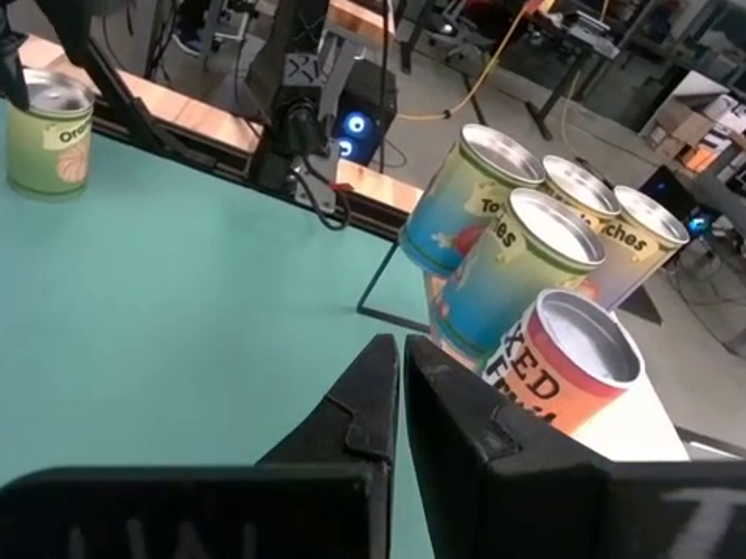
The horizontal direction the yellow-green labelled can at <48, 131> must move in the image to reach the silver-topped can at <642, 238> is right.
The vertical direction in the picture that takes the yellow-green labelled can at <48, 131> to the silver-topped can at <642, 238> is down.
